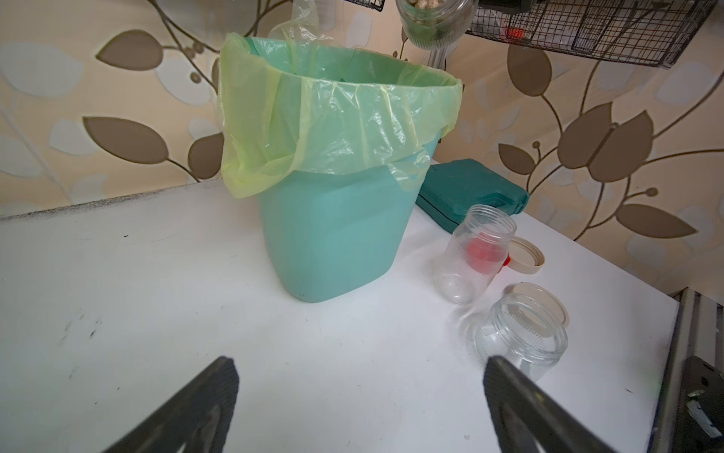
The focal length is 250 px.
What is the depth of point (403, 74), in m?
0.33
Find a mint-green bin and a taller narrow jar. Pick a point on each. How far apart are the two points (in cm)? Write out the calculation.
Mint-green bin: pixel (338, 236), depth ≈ 27.3 cm
Taller narrow jar: pixel (475, 254), depth ≈ 33.0 cm
Gap across the image ≈ 17.6 cm
Depth gap = 33.0 − 27.3 = 5.7 cm
Total distance = √(gap across the image² + depth gap²) = √(17.6² + 5.7²) = 18.5 cm
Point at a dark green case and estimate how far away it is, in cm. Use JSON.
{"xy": [469, 188], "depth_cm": 55.4}
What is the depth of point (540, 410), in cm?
6.7
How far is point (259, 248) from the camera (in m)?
0.41
